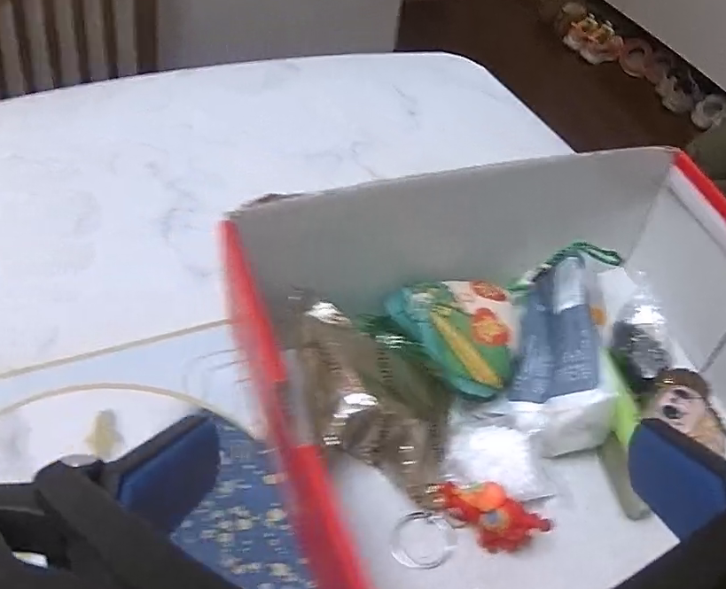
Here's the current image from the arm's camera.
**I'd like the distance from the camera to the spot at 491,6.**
251.2 cm.

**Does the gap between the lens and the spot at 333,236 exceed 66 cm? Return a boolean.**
False

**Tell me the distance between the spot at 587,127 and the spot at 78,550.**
211.4 cm.

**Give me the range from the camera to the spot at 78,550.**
7.4 cm.

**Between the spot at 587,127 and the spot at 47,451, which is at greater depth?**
The spot at 587,127.

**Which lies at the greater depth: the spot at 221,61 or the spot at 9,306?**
The spot at 221,61.

